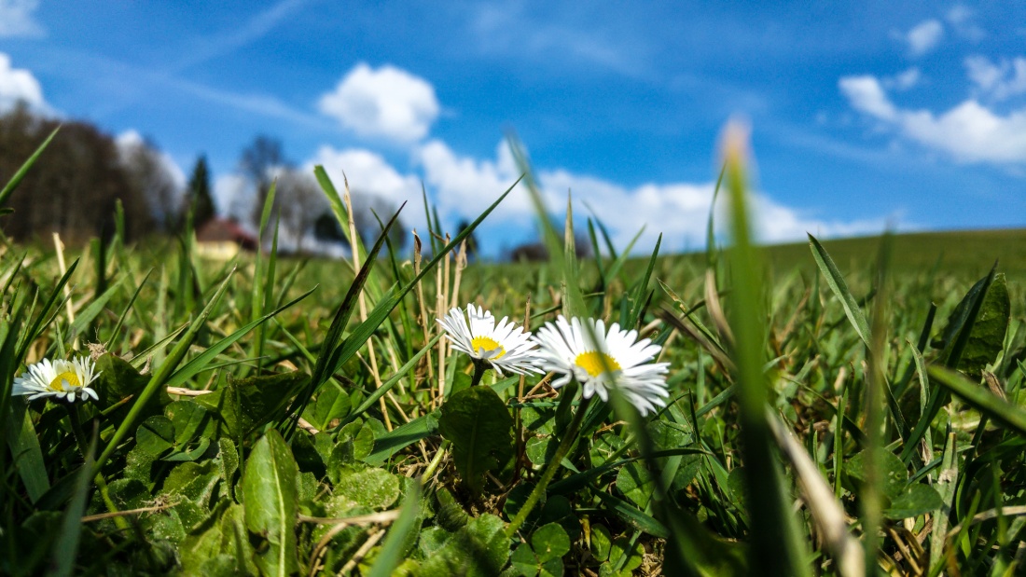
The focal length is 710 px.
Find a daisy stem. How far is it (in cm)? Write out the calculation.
Pixel: (549, 470)
Edges: (510, 536), (590, 399)
Apparent size = √((590 − 510)² + (536 − 399)²) = 159 px
True size ≈ 2.7 cm
Distance from the camera = focal length × true size ÷ apparent size = 710 × 2.7 ÷ 159 = 12.1 cm
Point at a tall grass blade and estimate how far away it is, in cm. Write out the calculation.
Pixel: (159, 377)
Edges: (93, 473), (233, 269)
Apparent size = √((233 − 93)² + (473 − 269)²) = 247 px
True size ≈ 4.3 cm
Distance from the camera = focal length × true size ÷ apparent size = 710 × 4.3 ÷ 247 = 12.4 cm
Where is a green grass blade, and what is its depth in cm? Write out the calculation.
Pixel: (337, 332)
Edges: (289, 434), (404, 205)
Apparent size = √((404 − 289)² + (434 − 205)²) = 256 px
True size ≈ 4.7 cm
Distance from the camera = focal length × true size ÷ apparent size = 710 × 4.7 ÷ 256 = 13.0 cm
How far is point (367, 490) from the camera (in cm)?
12.6
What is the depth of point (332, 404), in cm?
15.5
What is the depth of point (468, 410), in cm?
12.6
